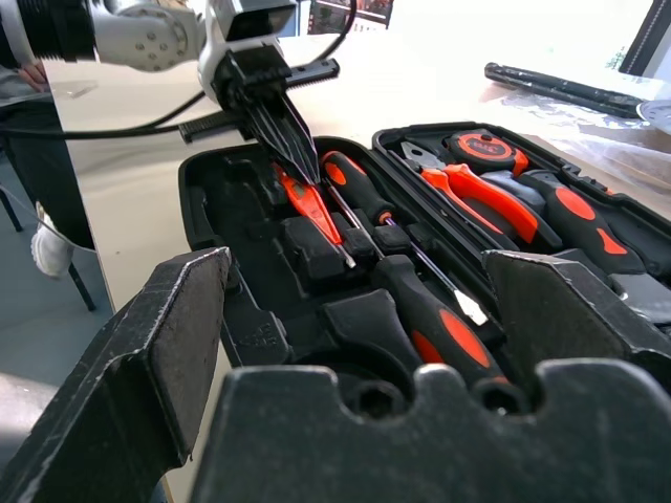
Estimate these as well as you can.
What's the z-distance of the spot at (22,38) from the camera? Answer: ~277 millimeters
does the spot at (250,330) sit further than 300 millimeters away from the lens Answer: nope
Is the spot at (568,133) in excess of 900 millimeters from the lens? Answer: nope
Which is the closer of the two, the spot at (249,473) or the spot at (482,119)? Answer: the spot at (249,473)
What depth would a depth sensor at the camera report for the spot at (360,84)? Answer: ~576 millimeters
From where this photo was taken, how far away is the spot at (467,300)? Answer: ~203 millimeters
